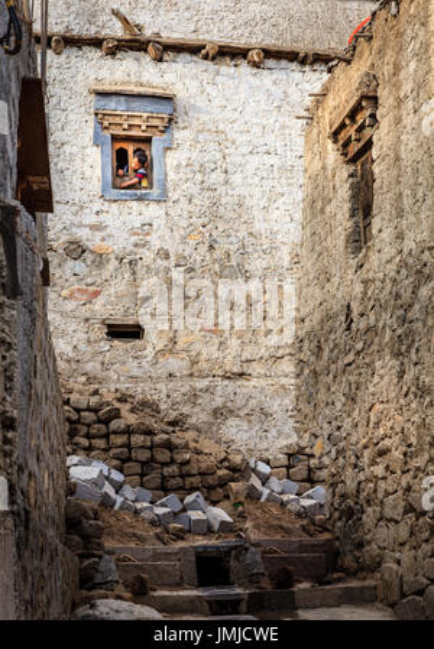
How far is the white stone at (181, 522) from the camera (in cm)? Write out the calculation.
Endpoints: (185, 512), (185, 531)
True span ≈ 17.6 cm
Span in the image = 531 - 512 = 19 px
Focal length ≈ 870 px
Depth = focal length * true span / span in the image = 870 * 17.6 / 19 = 805.9 cm
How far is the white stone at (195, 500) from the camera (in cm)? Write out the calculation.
Endpoints: (183, 503), (207, 503)
True span ≈ 23.3 cm
Span in the image = 207 - 183 = 24 px
Depth = focal length * true span / span in the image = 870 * 23.3 / 24 = 844.6 cm
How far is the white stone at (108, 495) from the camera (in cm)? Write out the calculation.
Endpoints: (105, 481), (112, 507)
True span ≈ 24.2 cm
Span in the image = sqrt((112 - 105)^2 + (507 - 481)^2) = 27 px
Depth = focal length * true span / span in the image = 870 * 24.2 / 27 = 779.8 cm
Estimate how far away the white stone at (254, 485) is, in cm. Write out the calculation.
Endpoints: (253, 473), (255, 499)
True span ≈ 26.7 cm
Span in the image = sqrt((255 - 253)^2 + (499 - 473)^2) = 26 px
Depth = focal length * true span / span in the image = 870 * 26.7 / 26 = 893.4 cm
